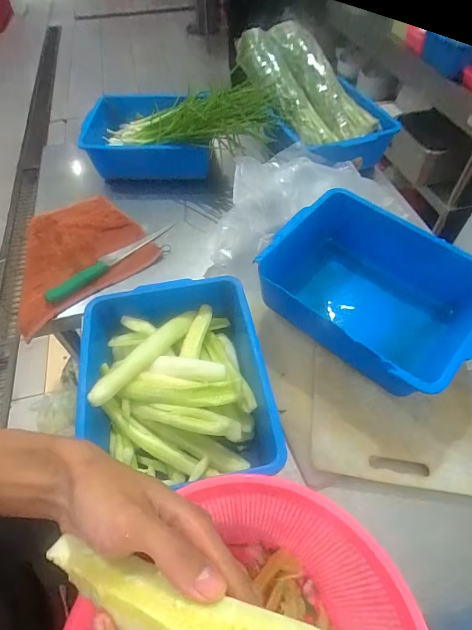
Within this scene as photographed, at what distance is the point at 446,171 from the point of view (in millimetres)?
1263

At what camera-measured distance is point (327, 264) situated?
62.6 centimetres

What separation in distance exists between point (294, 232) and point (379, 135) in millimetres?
394

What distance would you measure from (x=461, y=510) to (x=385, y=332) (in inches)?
10.14

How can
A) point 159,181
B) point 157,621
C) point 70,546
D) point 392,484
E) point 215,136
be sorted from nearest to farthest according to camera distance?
point 157,621 → point 70,546 → point 392,484 → point 215,136 → point 159,181

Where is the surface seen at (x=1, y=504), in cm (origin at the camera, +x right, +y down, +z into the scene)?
(-16.8, 13.6, 25.6)

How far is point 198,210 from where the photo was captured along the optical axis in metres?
0.784

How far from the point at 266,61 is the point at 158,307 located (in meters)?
0.650

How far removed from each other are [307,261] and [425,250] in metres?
0.182

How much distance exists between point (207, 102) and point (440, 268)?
581 mm

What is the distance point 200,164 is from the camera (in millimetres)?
779

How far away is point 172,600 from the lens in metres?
0.183

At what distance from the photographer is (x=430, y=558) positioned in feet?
1.403

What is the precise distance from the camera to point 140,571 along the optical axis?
0.201 m

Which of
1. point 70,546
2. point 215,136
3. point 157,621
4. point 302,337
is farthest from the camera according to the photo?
point 215,136

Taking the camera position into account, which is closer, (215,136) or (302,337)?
(302,337)

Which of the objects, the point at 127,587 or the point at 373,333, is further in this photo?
the point at 373,333

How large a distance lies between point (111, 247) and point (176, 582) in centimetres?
64.5

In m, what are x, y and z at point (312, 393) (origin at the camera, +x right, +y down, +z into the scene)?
(0.111, 0.114, 0.519)

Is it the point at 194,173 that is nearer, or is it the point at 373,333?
the point at 373,333

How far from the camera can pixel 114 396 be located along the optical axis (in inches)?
19.22

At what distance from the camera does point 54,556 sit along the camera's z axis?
0.220 meters

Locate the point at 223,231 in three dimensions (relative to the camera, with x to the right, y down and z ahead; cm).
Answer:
(-2.3, -15.0, 64.0)
